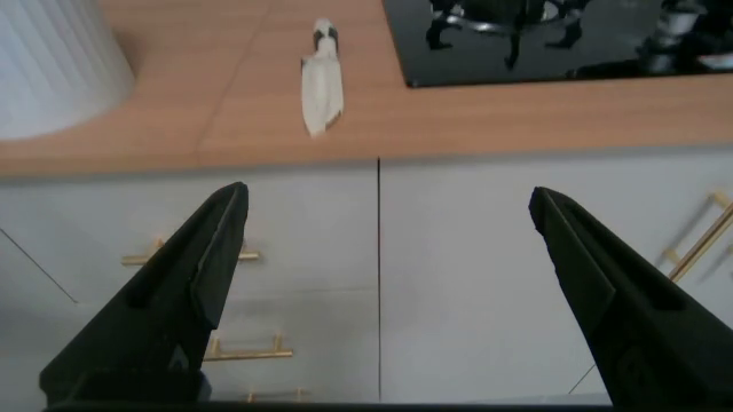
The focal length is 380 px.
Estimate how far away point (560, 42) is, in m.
0.462
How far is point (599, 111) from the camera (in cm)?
35.6
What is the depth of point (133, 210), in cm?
38.5
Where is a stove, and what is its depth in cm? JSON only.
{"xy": [470, 41], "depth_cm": 46.4}
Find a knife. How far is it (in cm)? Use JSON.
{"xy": [322, 96], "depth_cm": 34.4}
